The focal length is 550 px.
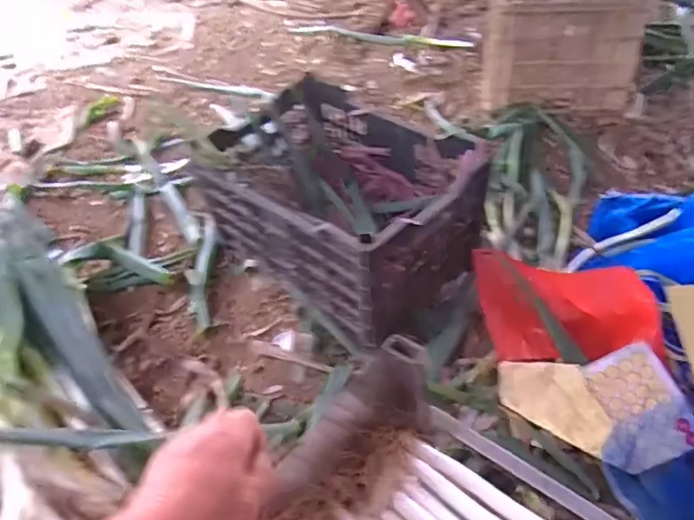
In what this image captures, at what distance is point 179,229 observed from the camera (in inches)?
48.55

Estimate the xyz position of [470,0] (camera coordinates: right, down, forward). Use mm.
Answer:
(431, -908, 1946)

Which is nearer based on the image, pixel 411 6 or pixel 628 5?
pixel 628 5

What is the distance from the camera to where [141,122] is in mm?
1536

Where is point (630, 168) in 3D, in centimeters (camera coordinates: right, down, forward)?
(62.4, -20.1, 122.9)

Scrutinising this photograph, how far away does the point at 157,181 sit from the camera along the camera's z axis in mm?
1354

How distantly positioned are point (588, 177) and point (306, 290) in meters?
0.68

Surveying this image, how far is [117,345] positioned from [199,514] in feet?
2.60

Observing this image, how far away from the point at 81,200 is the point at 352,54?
0.93 metres

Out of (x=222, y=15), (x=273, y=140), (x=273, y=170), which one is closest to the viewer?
(x=273, y=170)

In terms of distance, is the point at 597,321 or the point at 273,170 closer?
the point at 597,321

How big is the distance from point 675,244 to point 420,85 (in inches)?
35.06

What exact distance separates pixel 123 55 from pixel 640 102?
1632mm

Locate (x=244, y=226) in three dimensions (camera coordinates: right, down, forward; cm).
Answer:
(-20.2, -6.6, 108.9)

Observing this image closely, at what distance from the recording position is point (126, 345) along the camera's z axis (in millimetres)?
1031

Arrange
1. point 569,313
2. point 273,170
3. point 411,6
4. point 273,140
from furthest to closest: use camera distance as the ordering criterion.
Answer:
point 411,6, point 273,140, point 273,170, point 569,313

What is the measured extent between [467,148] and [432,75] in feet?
2.51

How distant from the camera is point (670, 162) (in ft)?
4.10

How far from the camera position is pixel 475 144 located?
91.6 centimetres

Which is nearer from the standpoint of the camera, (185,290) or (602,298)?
(602,298)

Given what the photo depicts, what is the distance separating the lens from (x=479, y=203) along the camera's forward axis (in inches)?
38.28

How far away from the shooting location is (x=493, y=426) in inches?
33.09

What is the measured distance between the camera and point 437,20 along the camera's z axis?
188.4 centimetres
